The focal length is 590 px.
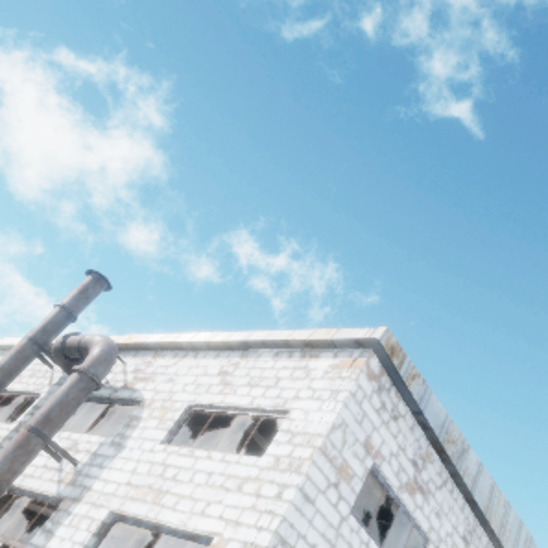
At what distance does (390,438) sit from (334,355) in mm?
1978

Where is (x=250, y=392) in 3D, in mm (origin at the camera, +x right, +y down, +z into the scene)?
(-418, 2441, 12097)

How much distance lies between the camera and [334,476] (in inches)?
393

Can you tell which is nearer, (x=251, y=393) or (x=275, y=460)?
(x=275, y=460)

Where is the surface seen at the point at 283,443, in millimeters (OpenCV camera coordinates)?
(202, 3019, 10329)

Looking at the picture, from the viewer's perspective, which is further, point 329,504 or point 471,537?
point 471,537

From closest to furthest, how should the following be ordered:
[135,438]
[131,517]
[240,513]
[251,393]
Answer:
[240,513]
[131,517]
[251,393]
[135,438]

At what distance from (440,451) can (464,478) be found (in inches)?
44.3

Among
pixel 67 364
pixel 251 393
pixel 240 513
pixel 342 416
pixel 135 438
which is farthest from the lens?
pixel 67 364

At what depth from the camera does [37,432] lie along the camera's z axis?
13017 millimetres

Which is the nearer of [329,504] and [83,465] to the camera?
[329,504]

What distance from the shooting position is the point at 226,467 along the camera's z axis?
1066cm

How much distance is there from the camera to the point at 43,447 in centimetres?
1314

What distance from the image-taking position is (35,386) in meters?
17.8

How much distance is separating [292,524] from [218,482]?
5.93 ft

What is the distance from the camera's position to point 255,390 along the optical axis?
1205 cm

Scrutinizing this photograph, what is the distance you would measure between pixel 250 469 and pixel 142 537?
10.5 ft

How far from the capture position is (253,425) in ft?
49.2

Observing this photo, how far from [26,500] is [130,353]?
4098 mm

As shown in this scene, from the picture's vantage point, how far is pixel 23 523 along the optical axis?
4687 centimetres

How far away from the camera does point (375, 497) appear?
53.1 feet

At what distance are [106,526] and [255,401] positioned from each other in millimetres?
3493

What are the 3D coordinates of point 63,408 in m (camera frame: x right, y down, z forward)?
(-4.31, 2.93, 13.42)
